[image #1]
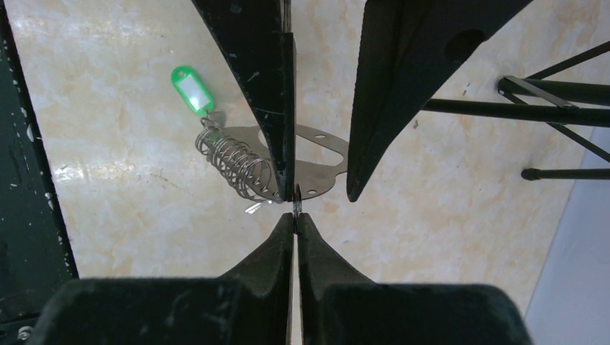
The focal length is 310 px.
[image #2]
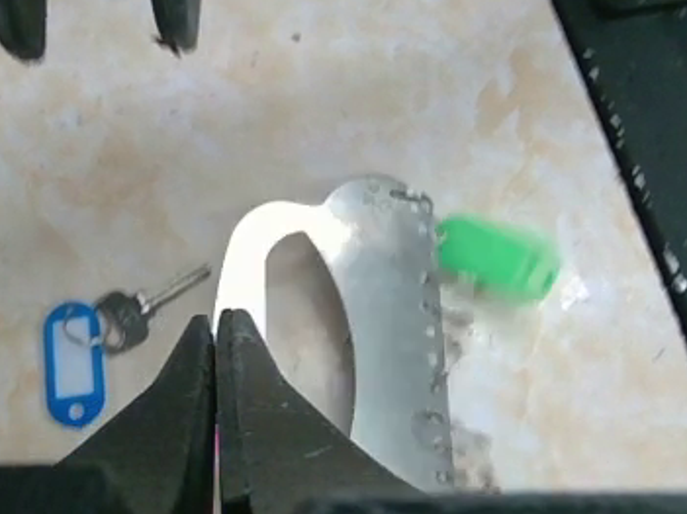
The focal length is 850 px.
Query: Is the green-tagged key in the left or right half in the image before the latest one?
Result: Left
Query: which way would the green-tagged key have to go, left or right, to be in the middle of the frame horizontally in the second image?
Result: Left
